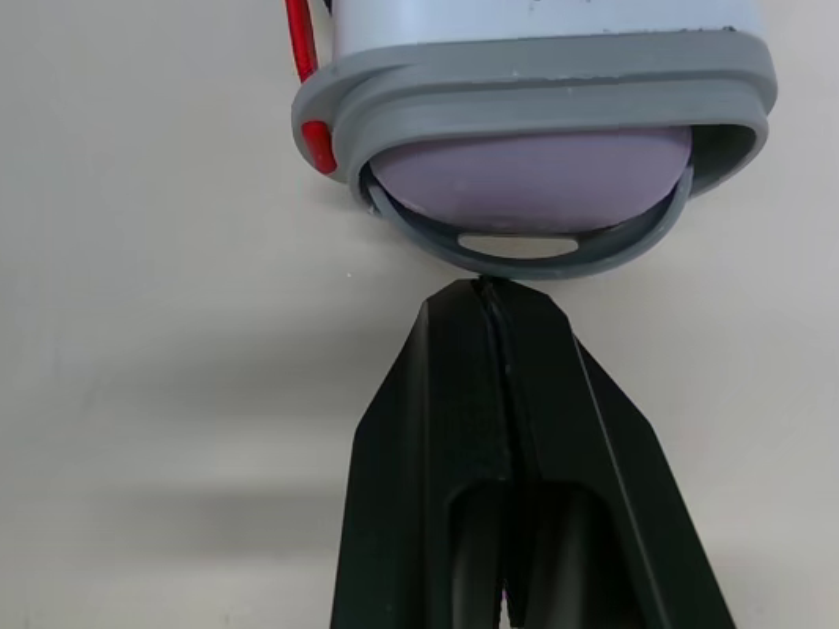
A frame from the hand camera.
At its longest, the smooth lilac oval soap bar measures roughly 4 cm.
